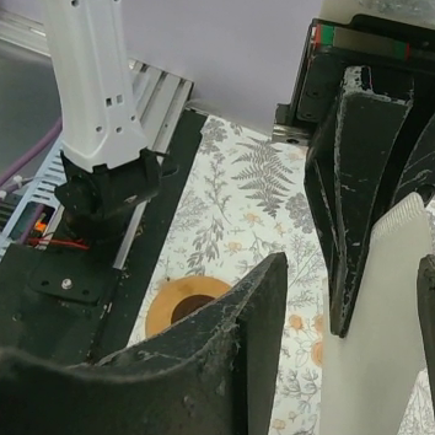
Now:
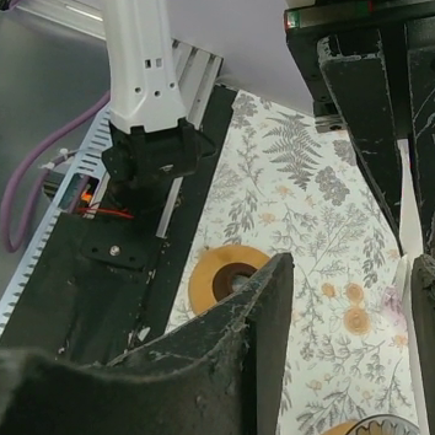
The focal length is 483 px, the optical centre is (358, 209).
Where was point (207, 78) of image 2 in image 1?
[175, 102]
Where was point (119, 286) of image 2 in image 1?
[71, 322]
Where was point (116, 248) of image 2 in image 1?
[68, 281]
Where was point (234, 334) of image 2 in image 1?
on the gripper
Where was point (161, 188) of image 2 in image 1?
[121, 217]
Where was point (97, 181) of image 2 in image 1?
[53, 210]
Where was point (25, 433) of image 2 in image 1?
on the gripper
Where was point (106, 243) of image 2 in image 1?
[57, 276]
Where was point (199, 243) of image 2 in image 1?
[160, 275]
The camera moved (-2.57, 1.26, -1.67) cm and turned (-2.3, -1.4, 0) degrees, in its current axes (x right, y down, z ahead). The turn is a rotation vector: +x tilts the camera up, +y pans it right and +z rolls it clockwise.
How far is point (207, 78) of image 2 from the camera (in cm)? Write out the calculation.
Same point in image 1: (175, 102)
Lens distortion: small
With the camera's turn undone = (175, 102) rotated by (2.3, 1.4, 0) degrees = (187, 83)
Parallax in x = 187 − 207 = -20 px
Pixels from centre = 187 − 358 = -171 px
Depth = (focal length × move right − pixels from centre × move ahead) ÷ parallax = (483 × (-2.57) − (-171) × (-1.67)) ÷ (-20) = (-1241.31 − 285.57) ÷ (-20) = -1526.88 ÷ (-20) = 76.3 cm
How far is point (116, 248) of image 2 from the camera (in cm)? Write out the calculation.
Same point in image 1: (68, 281)
Lens distortion: small
With the camera's turn undone = (68, 281) rotated by (2.3, 1.4, 0) degrees = (85, 260)
Parallax in x = 85 − 116 = -31 px
Pixels from centre = 85 − 358 = -273 px
Depth = (focal length × move right − pixels from centre × move ahead) ÷ parallax = (483 × (-2.57) − (-273) × (-1.67)) ÷ (-31) = (-1241.31 − 455.91) ÷ (-31) = -1697.22 ÷ (-31) = 54.7 cm
